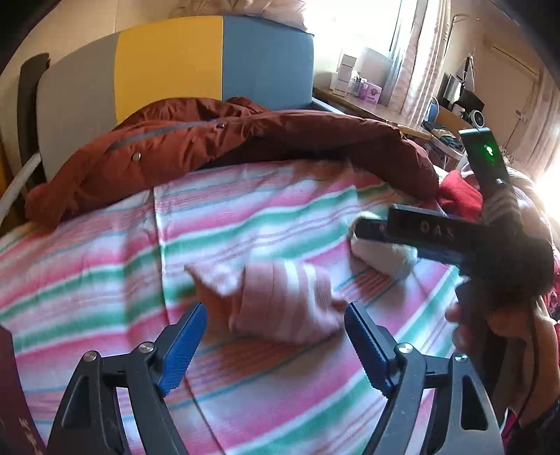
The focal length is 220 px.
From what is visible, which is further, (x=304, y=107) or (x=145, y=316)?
(x=304, y=107)

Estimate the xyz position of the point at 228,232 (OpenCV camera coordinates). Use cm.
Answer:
(-4.5, -1.2, 20.4)

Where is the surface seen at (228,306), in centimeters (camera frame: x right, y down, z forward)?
(-3.5, 4.6, 15.3)

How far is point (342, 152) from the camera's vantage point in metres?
0.334

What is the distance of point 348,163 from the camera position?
32.5 cm

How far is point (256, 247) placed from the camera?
19.6 cm

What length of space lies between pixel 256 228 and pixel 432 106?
6.609ft

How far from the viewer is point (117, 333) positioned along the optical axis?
0.422 feet

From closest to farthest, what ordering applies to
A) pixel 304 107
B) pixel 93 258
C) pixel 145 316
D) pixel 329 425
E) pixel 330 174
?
pixel 329 425
pixel 145 316
pixel 93 258
pixel 330 174
pixel 304 107

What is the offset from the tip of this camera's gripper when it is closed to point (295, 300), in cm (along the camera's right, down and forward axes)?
(1.3, 0.0, 0.1)

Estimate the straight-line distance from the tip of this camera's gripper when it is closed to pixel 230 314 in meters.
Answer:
0.038

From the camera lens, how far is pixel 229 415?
10.4 centimetres

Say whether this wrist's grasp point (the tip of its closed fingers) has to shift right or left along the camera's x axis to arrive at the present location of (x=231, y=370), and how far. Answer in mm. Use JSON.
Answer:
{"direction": "left", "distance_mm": 29}

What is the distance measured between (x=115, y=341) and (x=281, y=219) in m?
0.197

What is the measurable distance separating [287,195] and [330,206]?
53 millimetres

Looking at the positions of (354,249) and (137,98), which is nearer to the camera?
(354,249)

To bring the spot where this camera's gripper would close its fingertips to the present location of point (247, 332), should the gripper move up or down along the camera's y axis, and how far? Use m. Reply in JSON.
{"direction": "down", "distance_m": 0.025}

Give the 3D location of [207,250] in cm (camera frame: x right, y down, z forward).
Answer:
(-6.1, 0.5, 18.6)

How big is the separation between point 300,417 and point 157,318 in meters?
0.124

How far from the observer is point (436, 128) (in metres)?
1.126

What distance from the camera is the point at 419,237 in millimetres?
110

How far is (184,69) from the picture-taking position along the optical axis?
0.480 meters

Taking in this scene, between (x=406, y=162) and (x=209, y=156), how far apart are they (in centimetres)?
29.2

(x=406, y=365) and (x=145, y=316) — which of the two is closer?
(x=406, y=365)

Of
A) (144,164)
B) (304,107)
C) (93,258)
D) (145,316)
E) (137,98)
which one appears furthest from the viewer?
(304,107)

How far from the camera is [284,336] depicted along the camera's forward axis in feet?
0.449

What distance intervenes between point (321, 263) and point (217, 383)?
0.138 metres
